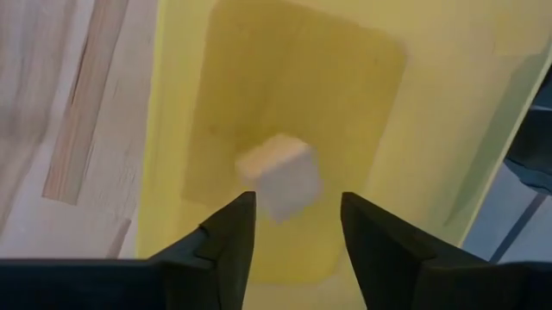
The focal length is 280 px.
Between point 131,173 and point 61,42, the one closer to the camera is point 61,42.
Checking point 470,172 against the pale cube @ 281,176, the one with less depth is the pale cube @ 281,176.
The distance from the camera to point 414,238 is 7.0 cm.
The estimated distance from the pale cube @ 281,176 to point 470,172 is 15.3 cm.
Measured from the camera, point 363,204 is 9.4 cm away.
